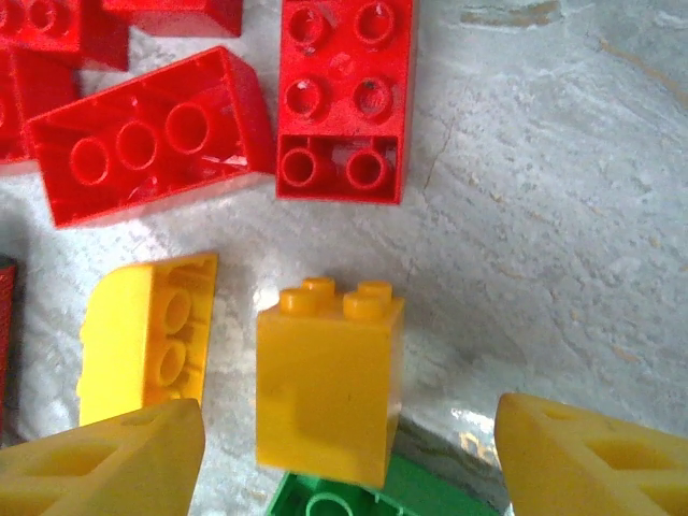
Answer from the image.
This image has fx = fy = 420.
Operator: If I exchange the positions of the long yellow lego located at (146, 323) and the red lego located at (347, 69), which way does the long yellow lego located at (146, 323) travel in this photo, left or right?
Robot: Right.
Operator: Would sliding the long yellow lego located at (146, 323) a little rightward in the image bring it nearer to the red lego located at (347, 69)?
Robot: Yes.
